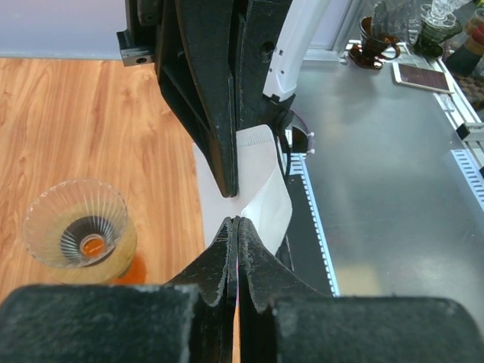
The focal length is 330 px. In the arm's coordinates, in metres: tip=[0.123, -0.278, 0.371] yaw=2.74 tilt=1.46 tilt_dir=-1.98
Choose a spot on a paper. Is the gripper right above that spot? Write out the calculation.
Paper: at (259, 204)
Going straight down, the gripper lands at: (214, 341)
Error right in the image ~ 0.011 m
Error up in the image ~ 0.015 m
Image right, in the arm's axes = (cos(yaw), sin(yaw)) = (cos(2.74), sin(2.74)) = (-0.920, 0.391)
Image up, in the arm's axes = (-sin(yaw), cos(yaw)) = (-0.391, -0.920)
Move = error right * image right + error up * image up = 0.011 * (-0.920, 0.391) + 0.015 * (-0.391, -0.920) = (-0.016, -0.009) m
New position = tip + move = (0.123, -0.278) + (-0.016, -0.009) = (0.107, -0.287) m
Length of the move = sqrt((-0.016)**2 + (-0.009)**2) = 0.018 m
Lined up (within 0.02 m)? 0.018 < 0.02, so yes
